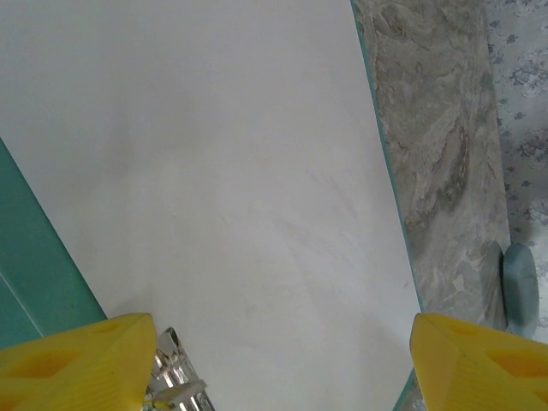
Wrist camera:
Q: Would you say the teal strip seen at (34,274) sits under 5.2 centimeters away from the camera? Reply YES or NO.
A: NO.
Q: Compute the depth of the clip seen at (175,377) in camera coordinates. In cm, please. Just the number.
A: 12.8
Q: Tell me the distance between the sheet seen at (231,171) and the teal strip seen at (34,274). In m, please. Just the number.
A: 0.084
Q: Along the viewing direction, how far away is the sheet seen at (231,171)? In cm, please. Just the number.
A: 15.6
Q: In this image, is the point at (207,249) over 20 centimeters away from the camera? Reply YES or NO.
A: NO.
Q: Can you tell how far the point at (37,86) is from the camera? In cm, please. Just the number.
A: 10.4
